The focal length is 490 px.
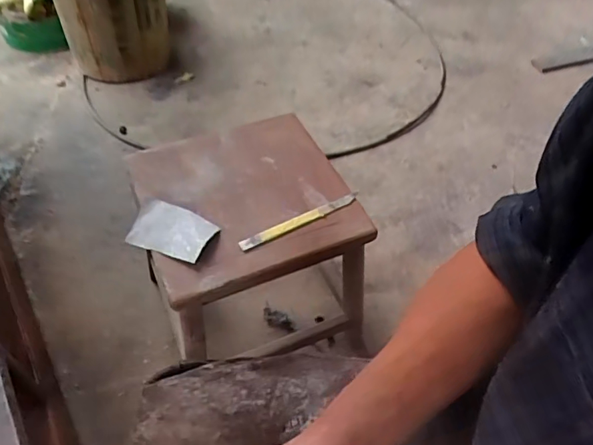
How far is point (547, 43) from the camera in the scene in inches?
61.39

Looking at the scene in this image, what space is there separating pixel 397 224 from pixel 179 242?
23.05 inches

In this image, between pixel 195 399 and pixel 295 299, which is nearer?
pixel 195 399

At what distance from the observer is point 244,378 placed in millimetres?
505

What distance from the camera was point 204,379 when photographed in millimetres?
510

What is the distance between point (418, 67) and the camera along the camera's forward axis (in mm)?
1384

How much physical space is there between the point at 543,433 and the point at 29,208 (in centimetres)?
117.4

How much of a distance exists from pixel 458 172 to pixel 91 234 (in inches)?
33.42

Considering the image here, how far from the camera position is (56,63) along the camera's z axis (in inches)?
65.52

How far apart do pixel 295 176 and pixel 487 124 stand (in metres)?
0.780

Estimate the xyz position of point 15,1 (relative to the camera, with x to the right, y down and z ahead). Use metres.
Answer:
(-1.038, -0.816, 1.813)

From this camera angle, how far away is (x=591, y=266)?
24.8 cm

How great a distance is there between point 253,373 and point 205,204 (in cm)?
26.3

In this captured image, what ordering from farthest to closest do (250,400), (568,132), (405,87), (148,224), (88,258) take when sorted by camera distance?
(405,87) → (88,258) → (148,224) → (250,400) → (568,132)

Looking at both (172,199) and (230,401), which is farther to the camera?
(172,199)

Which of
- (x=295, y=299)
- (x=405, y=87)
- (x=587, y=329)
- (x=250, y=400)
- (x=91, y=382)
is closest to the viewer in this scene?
(x=587, y=329)

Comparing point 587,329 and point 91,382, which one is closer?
point 587,329

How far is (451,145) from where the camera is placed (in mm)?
1222

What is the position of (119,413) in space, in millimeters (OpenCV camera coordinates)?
(-285, 308, 794)

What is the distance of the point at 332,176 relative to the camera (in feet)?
2.323

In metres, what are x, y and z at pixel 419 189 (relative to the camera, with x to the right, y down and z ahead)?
(0.279, -0.075, 1.114)

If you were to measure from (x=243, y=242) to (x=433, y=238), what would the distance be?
0.565 m

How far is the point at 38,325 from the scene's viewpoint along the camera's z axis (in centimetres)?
89.3
